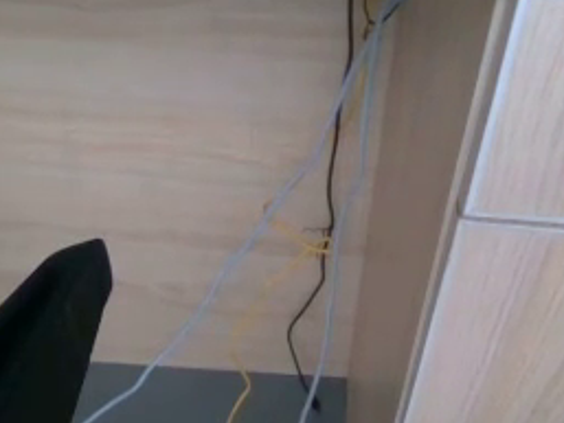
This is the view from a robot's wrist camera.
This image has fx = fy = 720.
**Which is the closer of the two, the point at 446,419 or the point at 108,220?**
point at 446,419

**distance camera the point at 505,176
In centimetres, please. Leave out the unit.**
34.6

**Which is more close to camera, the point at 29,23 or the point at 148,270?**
point at 29,23

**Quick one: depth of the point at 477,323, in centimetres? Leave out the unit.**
41.8

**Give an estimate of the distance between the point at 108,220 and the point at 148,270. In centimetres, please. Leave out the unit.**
10.4

